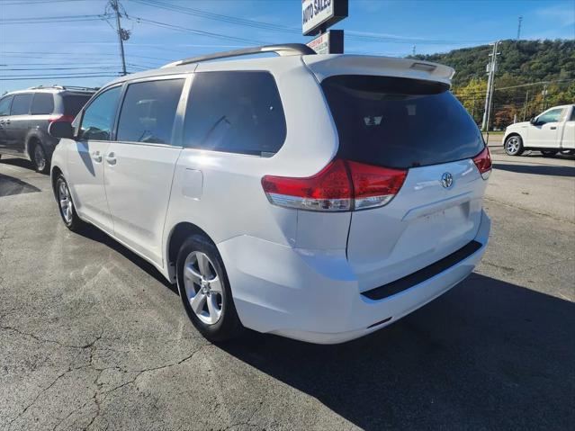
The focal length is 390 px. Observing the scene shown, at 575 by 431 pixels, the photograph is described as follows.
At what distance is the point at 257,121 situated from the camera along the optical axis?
232cm

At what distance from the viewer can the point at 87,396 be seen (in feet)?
7.47

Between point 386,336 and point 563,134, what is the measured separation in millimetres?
13830

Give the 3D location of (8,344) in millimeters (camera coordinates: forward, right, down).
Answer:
(2783, -1982, 914)

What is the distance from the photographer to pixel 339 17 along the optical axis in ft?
26.9

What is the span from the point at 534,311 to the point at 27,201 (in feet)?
24.9

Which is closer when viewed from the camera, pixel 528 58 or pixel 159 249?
pixel 159 249

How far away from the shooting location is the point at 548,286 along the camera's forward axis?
3698 millimetres

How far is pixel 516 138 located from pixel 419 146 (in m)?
15.0

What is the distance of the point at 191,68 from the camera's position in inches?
114

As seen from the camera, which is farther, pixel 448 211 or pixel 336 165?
pixel 448 211

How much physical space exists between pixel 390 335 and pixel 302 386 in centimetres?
86

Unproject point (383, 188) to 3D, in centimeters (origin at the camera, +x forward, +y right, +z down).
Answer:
(200, 49, -14)

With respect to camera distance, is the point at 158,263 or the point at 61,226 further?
the point at 61,226

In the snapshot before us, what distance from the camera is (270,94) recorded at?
89.5 inches

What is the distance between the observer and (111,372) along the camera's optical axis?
2.48 metres

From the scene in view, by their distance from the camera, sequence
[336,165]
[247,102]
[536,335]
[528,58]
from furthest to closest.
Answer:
[528,58], [536,335], [247,102], [336,165]

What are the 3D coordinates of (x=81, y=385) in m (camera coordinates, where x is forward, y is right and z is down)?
(2.37, -1.24, 1.03)

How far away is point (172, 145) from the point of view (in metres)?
2.89

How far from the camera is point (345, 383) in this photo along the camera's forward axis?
2.38 metres

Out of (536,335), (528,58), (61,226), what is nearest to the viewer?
(536,335)

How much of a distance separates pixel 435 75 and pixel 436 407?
2.07 meters

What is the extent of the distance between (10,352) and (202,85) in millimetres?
2266
